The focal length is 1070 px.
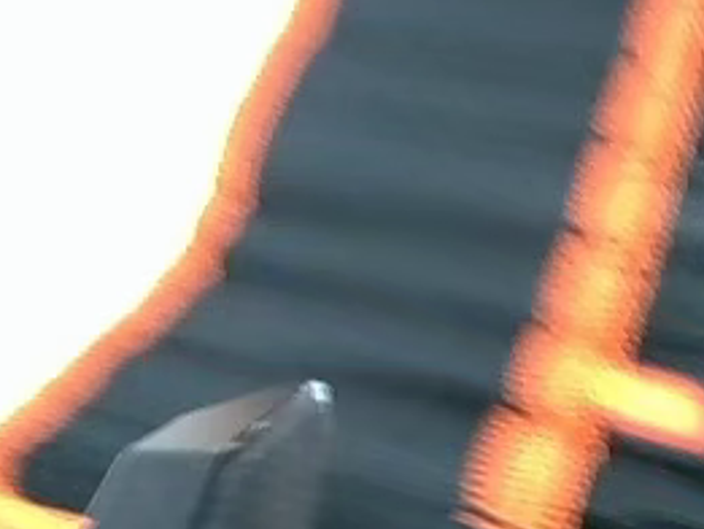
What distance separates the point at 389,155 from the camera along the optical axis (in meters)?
0.17

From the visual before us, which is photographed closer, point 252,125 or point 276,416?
point 276,416

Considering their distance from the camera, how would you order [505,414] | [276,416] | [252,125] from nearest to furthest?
[276,416]
[505,414]
[252,125]

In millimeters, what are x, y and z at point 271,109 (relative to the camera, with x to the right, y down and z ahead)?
(-13, -26, 187)

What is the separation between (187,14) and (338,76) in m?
0.05

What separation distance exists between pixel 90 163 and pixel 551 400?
4.33 inches

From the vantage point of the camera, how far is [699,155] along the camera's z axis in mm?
148

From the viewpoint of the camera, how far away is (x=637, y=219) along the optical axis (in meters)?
0.14

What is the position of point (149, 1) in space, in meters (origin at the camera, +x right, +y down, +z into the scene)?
(-0.040, -0.053, 0.227)

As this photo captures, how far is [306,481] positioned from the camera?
9.6cm

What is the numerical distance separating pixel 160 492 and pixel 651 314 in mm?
80

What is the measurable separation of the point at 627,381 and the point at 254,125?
84 mm

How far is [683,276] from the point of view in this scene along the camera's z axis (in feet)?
0.45

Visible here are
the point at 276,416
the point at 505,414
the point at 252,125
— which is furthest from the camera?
the point at 252,125

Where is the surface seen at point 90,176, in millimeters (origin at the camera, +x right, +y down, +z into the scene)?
(-47, -16, 205)

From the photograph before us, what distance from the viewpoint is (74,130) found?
0.702ft

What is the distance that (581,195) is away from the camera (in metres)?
0.15

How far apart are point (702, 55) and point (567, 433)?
2.57 inches

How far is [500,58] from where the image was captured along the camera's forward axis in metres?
0.17

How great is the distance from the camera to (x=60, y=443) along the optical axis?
0.16 m

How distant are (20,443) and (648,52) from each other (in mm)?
110

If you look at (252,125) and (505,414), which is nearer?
(505,414)
